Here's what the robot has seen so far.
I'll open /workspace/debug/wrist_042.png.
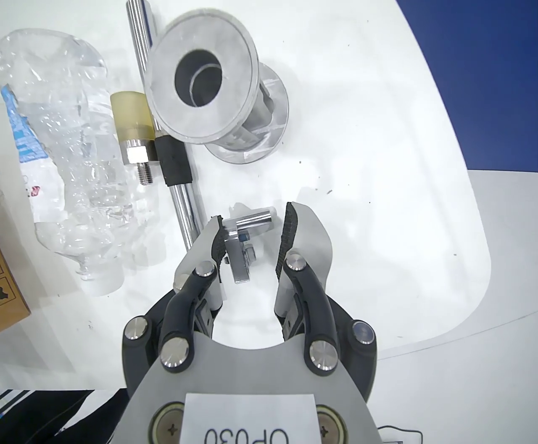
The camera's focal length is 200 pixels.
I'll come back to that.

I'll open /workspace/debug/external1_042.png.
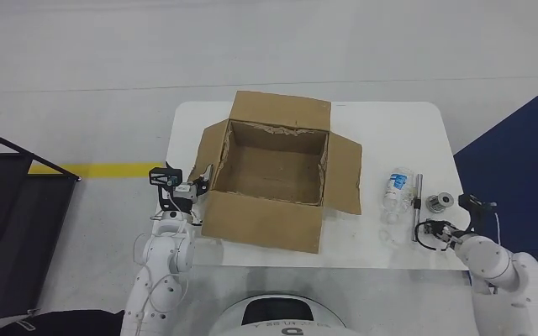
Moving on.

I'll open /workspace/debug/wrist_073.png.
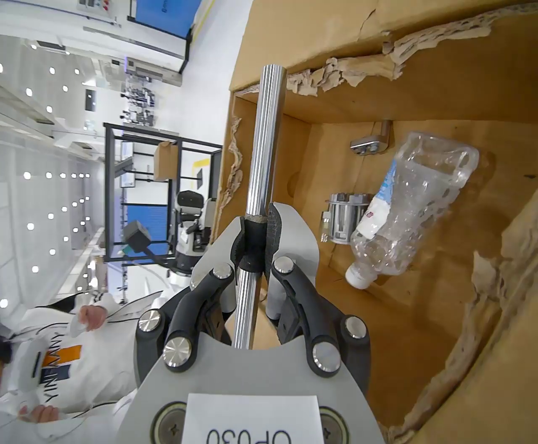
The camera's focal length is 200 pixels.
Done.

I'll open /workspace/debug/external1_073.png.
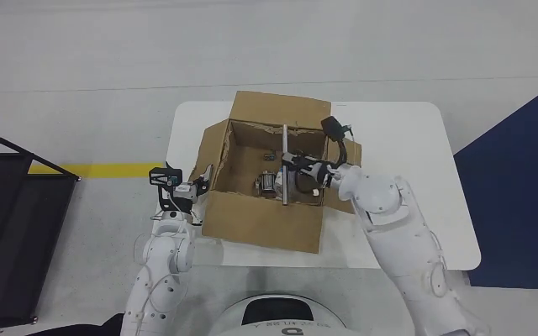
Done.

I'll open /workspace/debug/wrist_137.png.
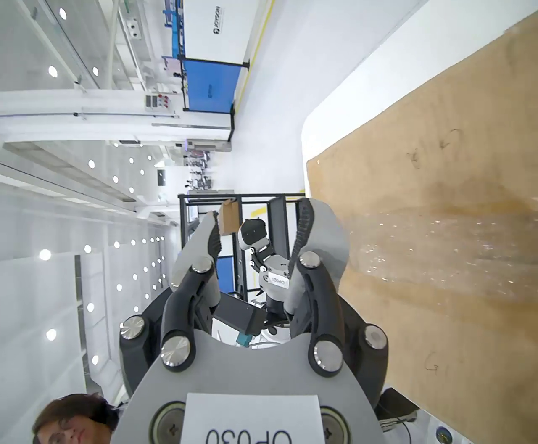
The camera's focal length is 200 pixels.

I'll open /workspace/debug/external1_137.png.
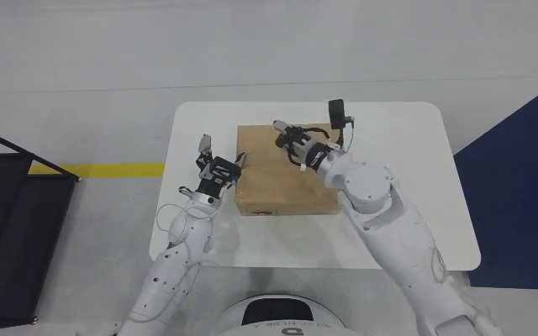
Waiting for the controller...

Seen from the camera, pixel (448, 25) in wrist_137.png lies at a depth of 211 mm.
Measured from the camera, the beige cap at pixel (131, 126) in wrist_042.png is 131 mm away.
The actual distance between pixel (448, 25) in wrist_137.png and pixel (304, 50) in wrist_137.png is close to 1965 mm.
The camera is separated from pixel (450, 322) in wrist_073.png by 186 mm.
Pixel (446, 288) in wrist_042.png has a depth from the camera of 124 mm.
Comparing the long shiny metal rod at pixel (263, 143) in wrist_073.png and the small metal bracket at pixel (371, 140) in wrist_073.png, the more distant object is the small metal bracket.
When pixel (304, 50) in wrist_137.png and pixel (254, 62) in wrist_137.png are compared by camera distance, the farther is pixel (254, 62) in wrist_137.png.
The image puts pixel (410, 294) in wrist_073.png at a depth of 220 mm.
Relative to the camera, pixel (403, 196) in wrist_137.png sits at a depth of 148 mm.
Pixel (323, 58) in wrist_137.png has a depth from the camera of 1492 mm.
